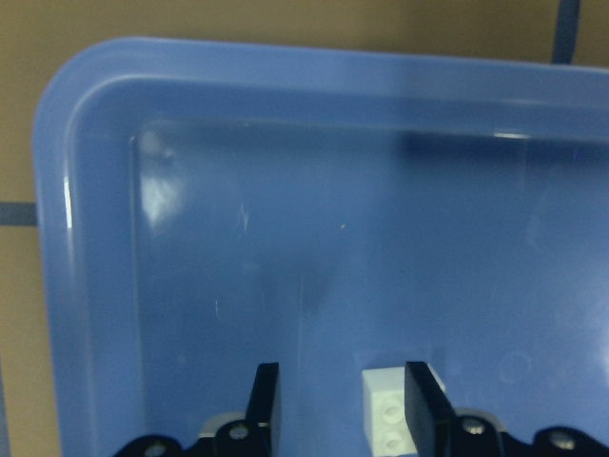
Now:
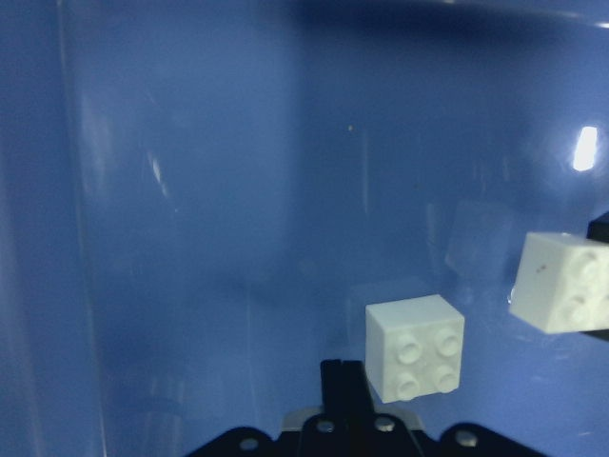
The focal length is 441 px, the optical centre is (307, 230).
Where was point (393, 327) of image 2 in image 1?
[379, 392]
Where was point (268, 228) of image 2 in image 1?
[280, 302]
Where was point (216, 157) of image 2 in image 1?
[240, 248]
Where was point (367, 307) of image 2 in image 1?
[363, 371]
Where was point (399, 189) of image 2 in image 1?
[388, 274]
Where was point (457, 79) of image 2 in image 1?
[434, 188]
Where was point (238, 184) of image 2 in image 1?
[256, 268]
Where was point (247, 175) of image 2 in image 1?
[264, 262]
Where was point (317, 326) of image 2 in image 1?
[320, 385]
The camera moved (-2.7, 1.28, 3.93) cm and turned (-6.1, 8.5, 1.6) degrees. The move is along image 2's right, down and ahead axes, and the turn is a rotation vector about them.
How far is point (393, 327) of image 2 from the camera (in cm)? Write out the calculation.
Same point in image 1: (379, 392)
Lens distortion: small
Corrected for the turn = (379, 392) rotated by (6.1, -8.5, -1.6) degrees = (315, 338)
Shift in x = 315 - 393 = -78 px
Pixels from centre = 315 - 307 = 8 px
Depth = (focal length * move right - pixels from centre * move ahead) / shift = (441 * (-2.7) - 8 * 3.93) / (-78) = (-1190.7 - 31.44) / (-78) = -1222.14 / (-78) = 15.7 cm
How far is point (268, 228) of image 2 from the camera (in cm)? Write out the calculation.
Same point in image 1: (280, 302)
Lens distortion: small
Corrected for the turn = (280, 302) rotated by (6.1, -8.5, -1.6) degrees = (215, 257)
Shift in x = 215 - 268 = -53 px
Pixels from centre = 215 - 307 = -92 px
Depth = (focal length * move right - pixels from centre * move ahead) / shift = (441 * (-2.7) - (-92) * 3.93) / (-53) = (-1190.7 - (-361.56)) / (-53) = -829.14 / (-53) = 15.6 cm
